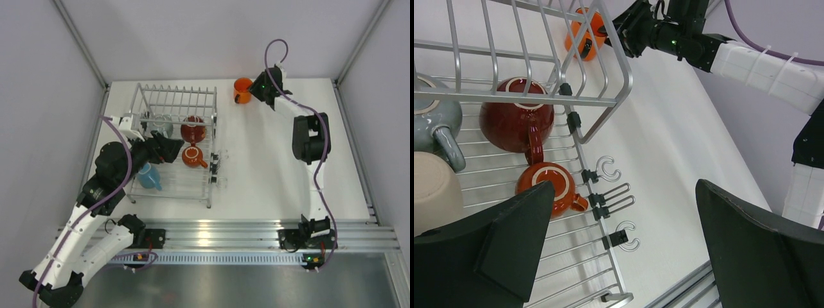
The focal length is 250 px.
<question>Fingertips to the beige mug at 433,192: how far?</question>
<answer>It measures 191 mm.</answer>
